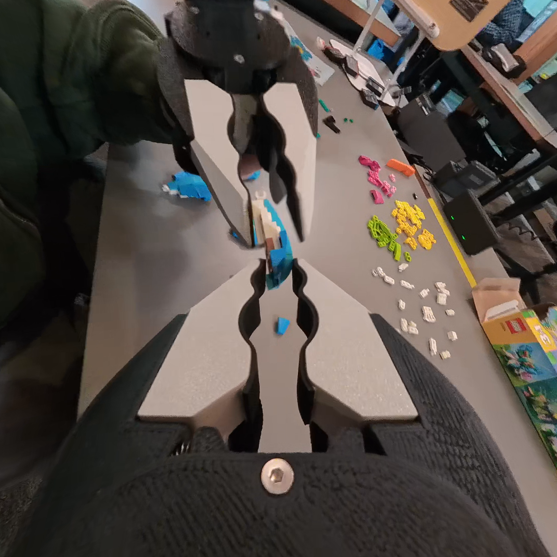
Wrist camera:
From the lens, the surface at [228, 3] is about 18 cm away.
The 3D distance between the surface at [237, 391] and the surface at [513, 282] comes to 66 cm.
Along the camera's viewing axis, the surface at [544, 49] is 216 cm out.
